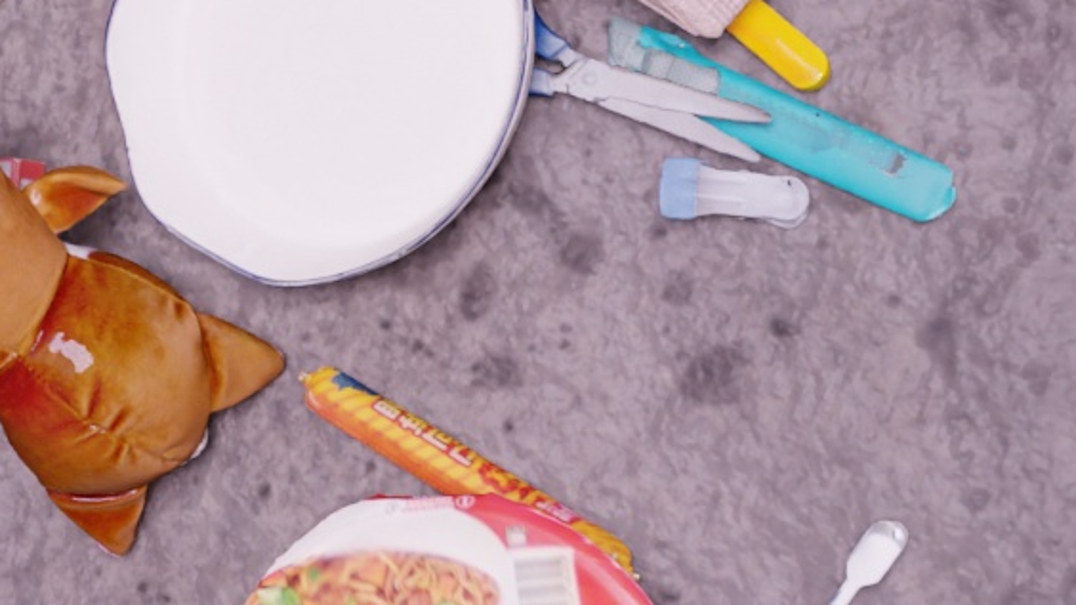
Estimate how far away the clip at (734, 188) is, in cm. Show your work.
Edges: (658, 187), (809, 198)
Real size parallel to the image plane ≈ 5.9 cm
Size in the image = √((809 − 658)² + (198 − 187)²) = 151 px
Focal length ≈ 1750 px
Depth = focal length × real size / size in the image = 1750 × 5.9 / 151 = 68.4 cm
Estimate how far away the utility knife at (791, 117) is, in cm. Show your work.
Edges: (608, 41), (951, 207)
Real size parallel to the image plane ≈ 14.9 cm
Size in the image = √((951 − 608)² + (207 − 41)²) = 381 px
Depth = focal length × real size / size in the image = 1750 × 14.9 / 381 = 68.4 cm
